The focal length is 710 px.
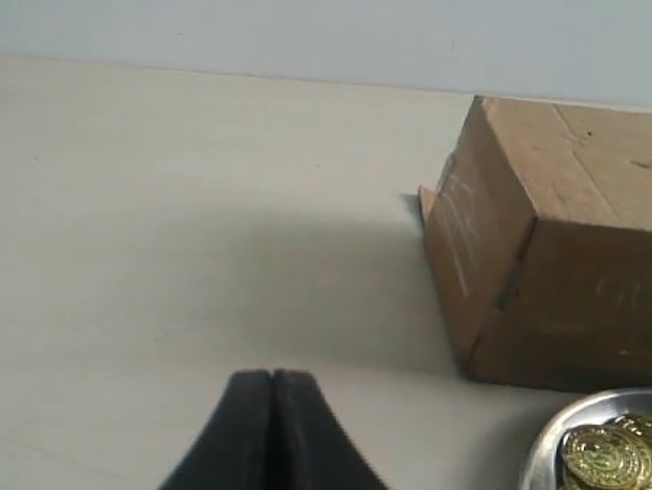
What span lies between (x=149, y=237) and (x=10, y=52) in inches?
11.93

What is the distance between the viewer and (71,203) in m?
0.450

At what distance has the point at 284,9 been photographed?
2.070 feet

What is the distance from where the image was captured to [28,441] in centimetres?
30.4

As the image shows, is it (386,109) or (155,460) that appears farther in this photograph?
(386,109)

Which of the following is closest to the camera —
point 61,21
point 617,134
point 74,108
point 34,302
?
point 34,302

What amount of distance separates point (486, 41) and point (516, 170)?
1.198ft

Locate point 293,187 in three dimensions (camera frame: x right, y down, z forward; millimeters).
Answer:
(-23, -41, 508)

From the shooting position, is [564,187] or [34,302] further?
[34,302]

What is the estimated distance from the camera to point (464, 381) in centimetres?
37.8

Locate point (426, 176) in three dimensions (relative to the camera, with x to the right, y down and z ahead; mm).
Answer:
(76, -53, 551)

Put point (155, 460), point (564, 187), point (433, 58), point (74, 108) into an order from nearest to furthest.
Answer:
point (155, 460), point (564, 187), point (74, 108), point (433, 58)

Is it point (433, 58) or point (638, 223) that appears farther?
point (433, 58)

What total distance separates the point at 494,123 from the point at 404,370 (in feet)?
0.464

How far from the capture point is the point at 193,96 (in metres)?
0.608

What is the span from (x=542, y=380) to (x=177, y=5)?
17.21 inches

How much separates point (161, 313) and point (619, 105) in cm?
55.0

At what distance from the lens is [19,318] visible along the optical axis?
36.2cm

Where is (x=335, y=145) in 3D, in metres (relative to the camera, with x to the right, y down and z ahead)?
(0.007, -0.080, 0.571)

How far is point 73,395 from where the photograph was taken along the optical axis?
0.328 meters

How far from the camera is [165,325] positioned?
1.228 ft

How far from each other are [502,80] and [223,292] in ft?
1.379

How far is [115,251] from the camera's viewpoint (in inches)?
16.45
